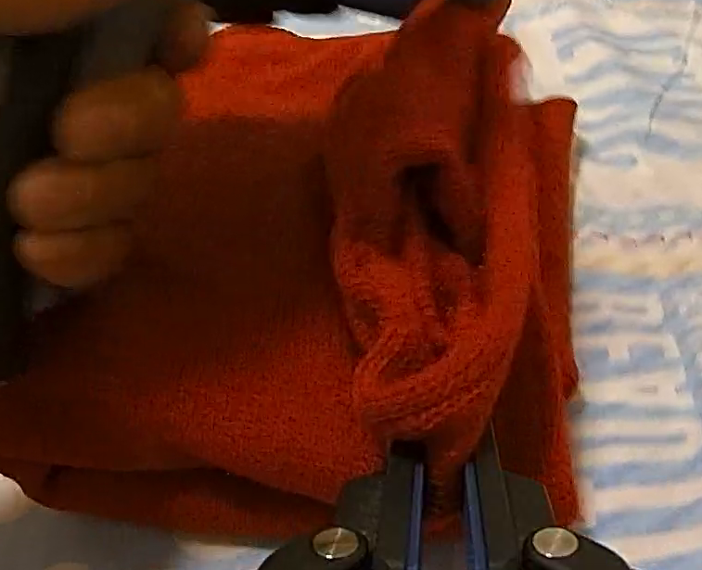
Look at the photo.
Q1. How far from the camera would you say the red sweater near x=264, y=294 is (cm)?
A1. 14.1 cm

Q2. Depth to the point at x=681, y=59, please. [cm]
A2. 31.1 cm

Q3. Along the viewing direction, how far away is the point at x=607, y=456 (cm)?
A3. 14.4 cm

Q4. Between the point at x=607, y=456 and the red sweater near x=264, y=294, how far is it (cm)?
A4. 10.3 cm

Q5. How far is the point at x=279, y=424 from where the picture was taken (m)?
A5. 0.122 m

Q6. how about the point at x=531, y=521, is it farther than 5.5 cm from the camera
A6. Yep

